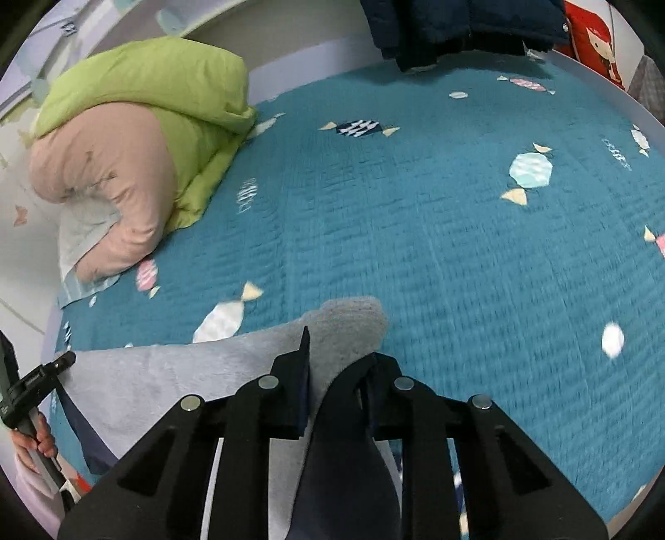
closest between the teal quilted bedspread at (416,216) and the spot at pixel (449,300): the spot at pixel (449,300)
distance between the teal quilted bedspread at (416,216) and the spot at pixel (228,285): 294 millimetres
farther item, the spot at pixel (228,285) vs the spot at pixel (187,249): the spot at pixel (187,249)
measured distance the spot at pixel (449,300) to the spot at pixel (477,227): 107 millimetres
